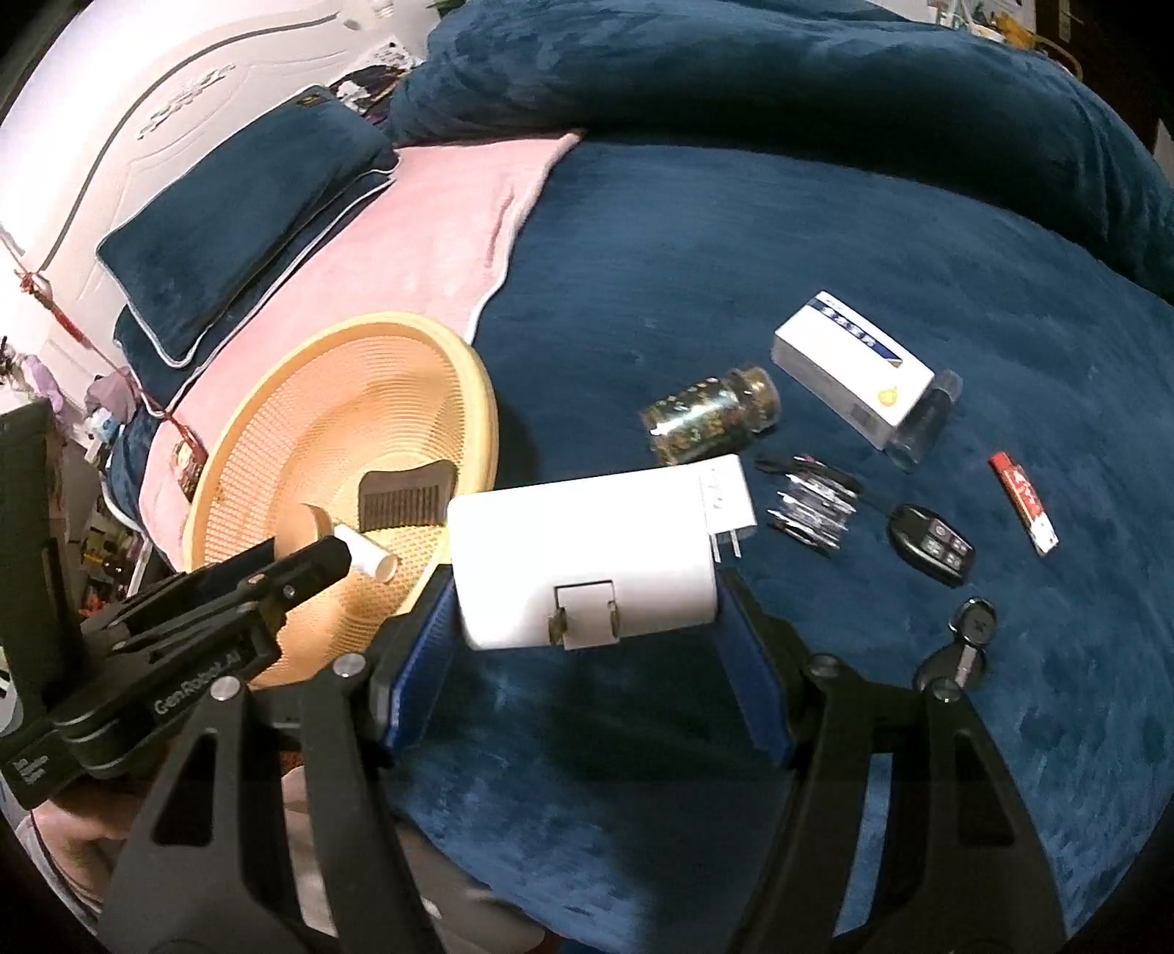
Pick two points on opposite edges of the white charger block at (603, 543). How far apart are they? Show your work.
Physical size ≈ 4.1 cm
Opposite edges: (593, 477), (618, 642)
Size in pixels = √((618 − 593)² + (642 − 477)²) = 167 px
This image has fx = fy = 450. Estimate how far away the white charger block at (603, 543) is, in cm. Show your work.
Depth = focal length × physical size / size in pixels = 450 × 4.1 / 167 = 11.0 cm
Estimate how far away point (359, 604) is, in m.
0.310
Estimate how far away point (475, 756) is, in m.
0.237
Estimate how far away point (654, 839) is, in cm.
18.8
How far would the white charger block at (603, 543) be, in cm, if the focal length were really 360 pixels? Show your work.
Depth = focal length × physical size / size in pixels = 360 × 4.1 / 167 = 8.8 cm
